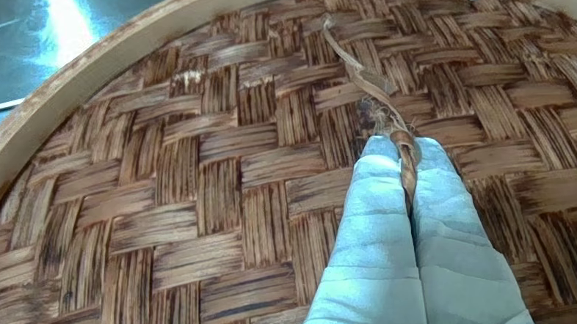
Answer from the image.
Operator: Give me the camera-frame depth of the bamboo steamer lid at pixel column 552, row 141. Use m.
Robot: Around 0.148 m.
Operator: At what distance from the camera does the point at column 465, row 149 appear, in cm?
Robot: Around 15.1 cm.
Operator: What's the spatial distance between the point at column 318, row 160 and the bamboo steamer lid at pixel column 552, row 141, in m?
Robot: Around 0.078 m.
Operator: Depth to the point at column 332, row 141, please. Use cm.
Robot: Around 15.9 cm.
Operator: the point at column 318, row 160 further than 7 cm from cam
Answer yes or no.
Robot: Yes.
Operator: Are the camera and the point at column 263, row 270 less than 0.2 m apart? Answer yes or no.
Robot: Yes.
